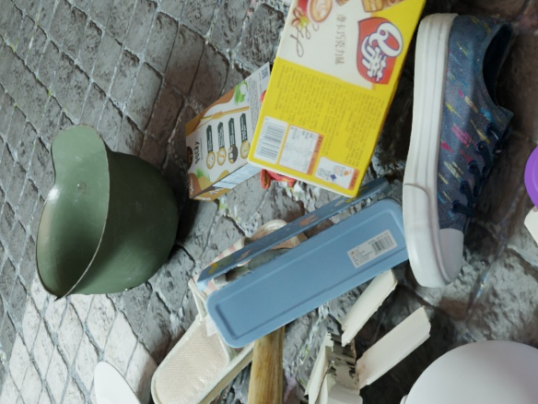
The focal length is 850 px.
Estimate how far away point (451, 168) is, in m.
0.667
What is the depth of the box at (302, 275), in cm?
80.5
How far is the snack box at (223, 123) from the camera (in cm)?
101.1
